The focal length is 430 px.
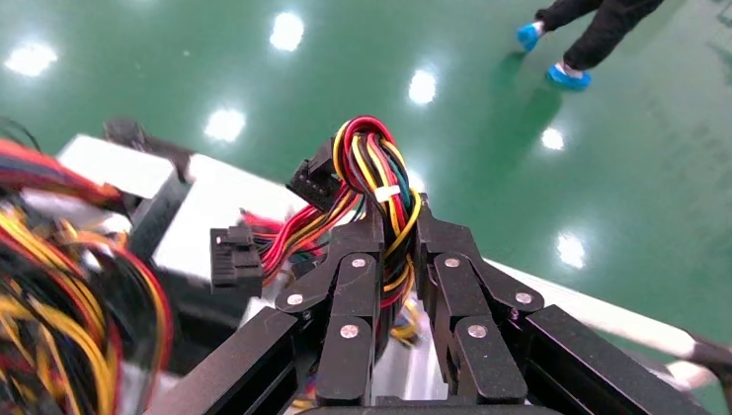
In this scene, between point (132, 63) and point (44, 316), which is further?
point (132, 63)

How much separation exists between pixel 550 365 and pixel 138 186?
0.245 metres

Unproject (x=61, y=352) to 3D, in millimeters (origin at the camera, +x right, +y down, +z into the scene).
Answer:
(-105, 50, 149)

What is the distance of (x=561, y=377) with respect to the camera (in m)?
0.090

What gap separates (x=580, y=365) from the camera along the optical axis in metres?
0.084

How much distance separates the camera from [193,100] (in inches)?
61.05

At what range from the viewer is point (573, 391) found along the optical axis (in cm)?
8.8

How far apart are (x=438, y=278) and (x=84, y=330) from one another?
0.421ft

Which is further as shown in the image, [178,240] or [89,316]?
[178,240]

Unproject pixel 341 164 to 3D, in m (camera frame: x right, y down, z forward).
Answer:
(-0.009, -0.015, 0.152)

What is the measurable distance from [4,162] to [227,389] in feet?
0.714

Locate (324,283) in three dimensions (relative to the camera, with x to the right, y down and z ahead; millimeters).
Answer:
(-11, 19, 111)

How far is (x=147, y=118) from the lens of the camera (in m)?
1.444

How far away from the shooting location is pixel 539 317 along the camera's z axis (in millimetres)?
97

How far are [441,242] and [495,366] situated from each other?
5.2cm

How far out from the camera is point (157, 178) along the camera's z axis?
26.4 cm

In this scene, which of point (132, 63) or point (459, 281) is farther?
point (132, 63)

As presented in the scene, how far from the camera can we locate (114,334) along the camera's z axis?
0.529 feet

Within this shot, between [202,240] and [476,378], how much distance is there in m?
0.207

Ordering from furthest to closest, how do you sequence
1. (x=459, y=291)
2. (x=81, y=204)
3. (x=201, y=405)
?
(x=81, y=204), (x=459, y=291), (x=201, y=405)

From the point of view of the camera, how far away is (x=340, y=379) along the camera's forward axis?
7.8 cm

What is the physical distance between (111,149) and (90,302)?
0.146 m

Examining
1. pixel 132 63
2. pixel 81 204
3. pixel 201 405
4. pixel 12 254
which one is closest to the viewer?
pixel 201 405
